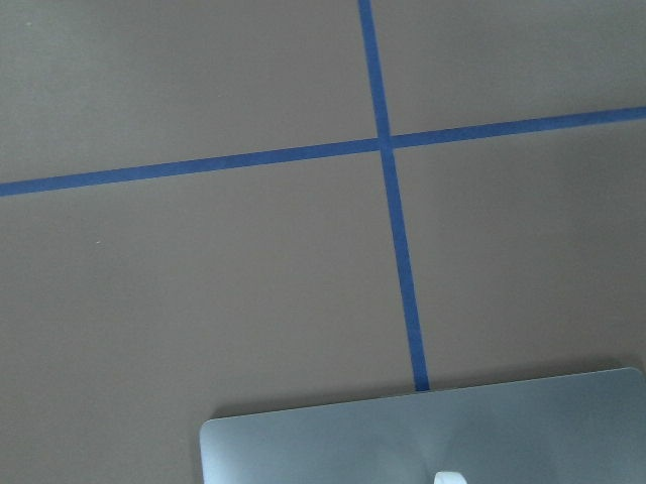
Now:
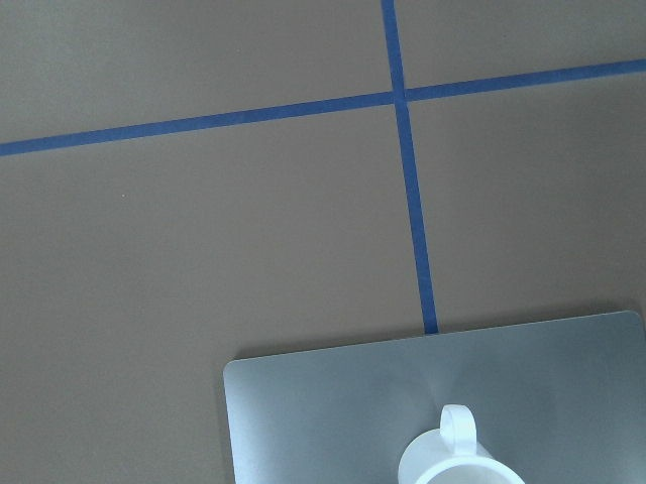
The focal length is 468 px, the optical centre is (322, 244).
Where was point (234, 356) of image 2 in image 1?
[212, 415]
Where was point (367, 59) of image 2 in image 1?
[353, 106]
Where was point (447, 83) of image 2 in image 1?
[434, 129]
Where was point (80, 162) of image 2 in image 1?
[53, 208]
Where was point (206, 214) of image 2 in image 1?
[184, 262]
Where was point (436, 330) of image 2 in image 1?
[427, 387]
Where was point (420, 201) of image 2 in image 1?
[408, 249]
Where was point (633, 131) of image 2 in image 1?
[624, 179]
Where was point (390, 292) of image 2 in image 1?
[377, 347]
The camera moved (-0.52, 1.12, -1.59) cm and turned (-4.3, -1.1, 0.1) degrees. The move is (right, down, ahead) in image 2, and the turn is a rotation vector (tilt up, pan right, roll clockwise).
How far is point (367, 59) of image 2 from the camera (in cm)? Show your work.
In image 1: (353, 106)
Lens distortion: small
Corrected for the turn = (353, 106) rotated by (4.3, 1.1, -0.1) degrees = (363, 67)
Shift in y = 67 − 59 = 8 px, too small to triangulate
Depth ≈ 36.2 cm
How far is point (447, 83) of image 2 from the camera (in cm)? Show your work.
In image 1: (434, 129)
Lens distortion: small
Corrected for the turn = (434, 129) rotated by (4.3, 1.1, -0.1) degrees = (446, 90)
Shift in y = 90 − 83 = 7 px, too small to triangulate
Depth ≈ 35.9 cm
